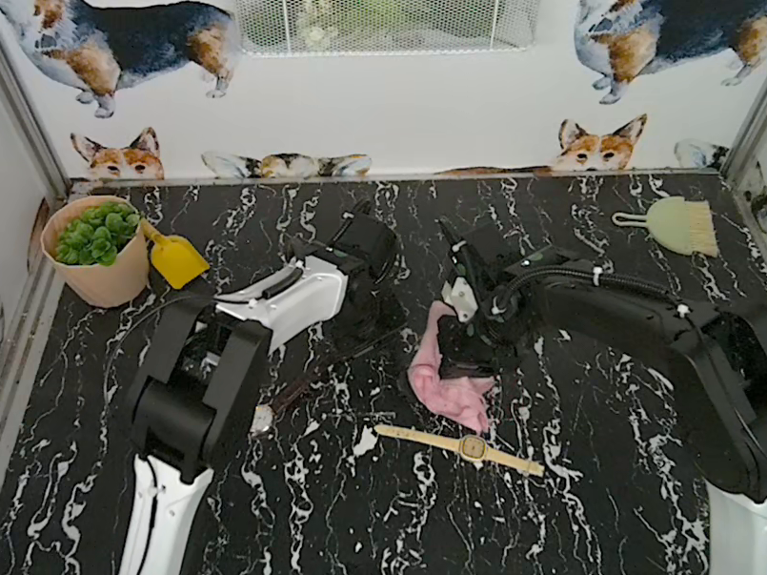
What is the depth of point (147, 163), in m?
1.253
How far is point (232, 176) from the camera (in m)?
1.275
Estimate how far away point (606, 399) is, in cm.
97.3
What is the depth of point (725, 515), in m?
0.590
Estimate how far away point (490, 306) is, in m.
0.748
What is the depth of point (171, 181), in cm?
127.0
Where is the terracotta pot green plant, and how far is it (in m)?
(99, 246), 0.966 m
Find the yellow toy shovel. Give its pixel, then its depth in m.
(179, 264), 1.118 m
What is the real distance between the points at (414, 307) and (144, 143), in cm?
54.4
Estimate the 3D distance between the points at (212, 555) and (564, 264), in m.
0.534
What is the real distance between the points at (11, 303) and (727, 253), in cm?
114.6
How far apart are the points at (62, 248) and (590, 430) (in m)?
0.758
